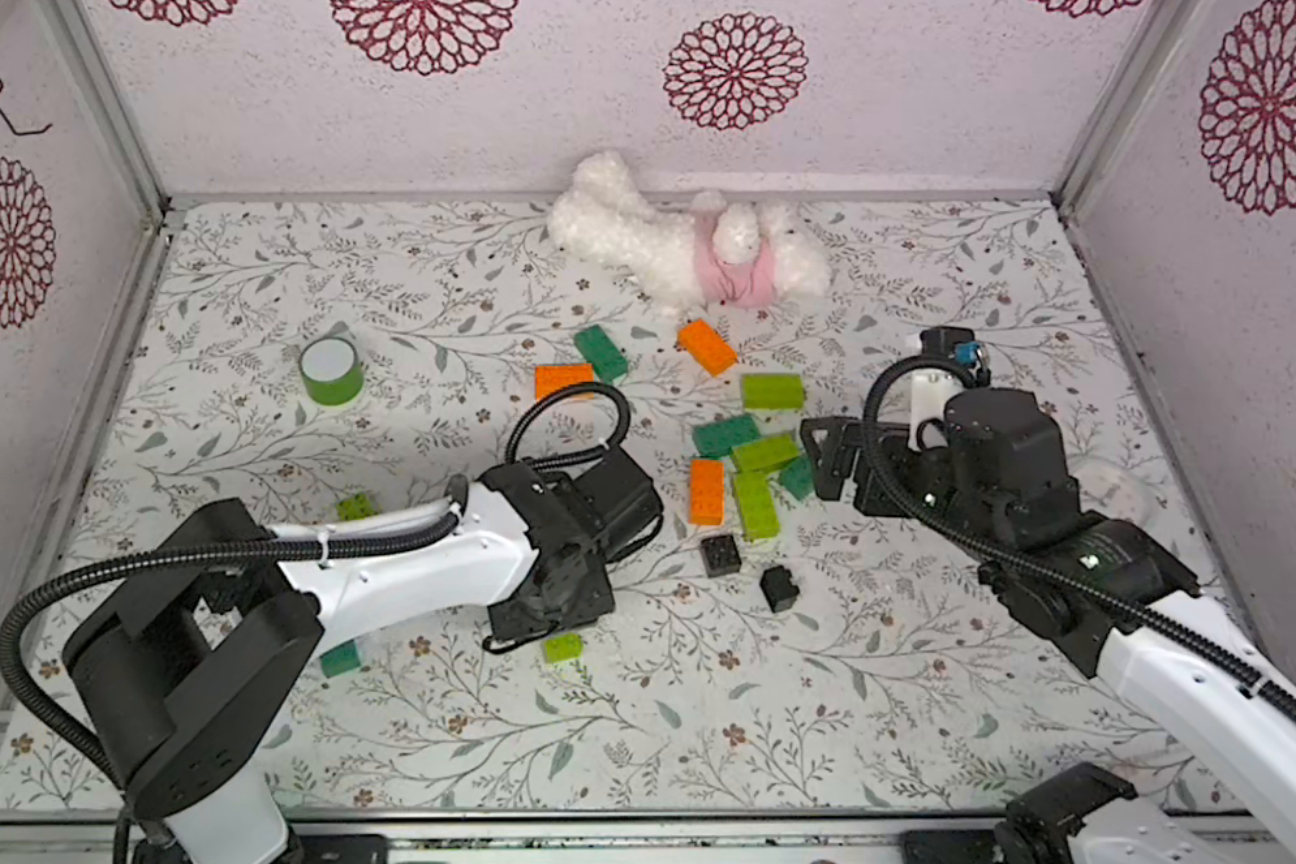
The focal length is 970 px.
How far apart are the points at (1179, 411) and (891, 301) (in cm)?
33.3
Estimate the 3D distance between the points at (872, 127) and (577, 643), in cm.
73.2
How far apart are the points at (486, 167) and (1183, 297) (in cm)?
82.9
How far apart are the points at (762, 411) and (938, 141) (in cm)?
45.1
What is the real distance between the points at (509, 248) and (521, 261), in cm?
2.4
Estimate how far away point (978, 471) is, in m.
0.61
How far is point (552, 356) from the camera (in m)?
1.08
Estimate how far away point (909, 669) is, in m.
0.87
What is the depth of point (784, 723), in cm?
83.8
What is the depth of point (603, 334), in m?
1.09
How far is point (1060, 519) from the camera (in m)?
0.61
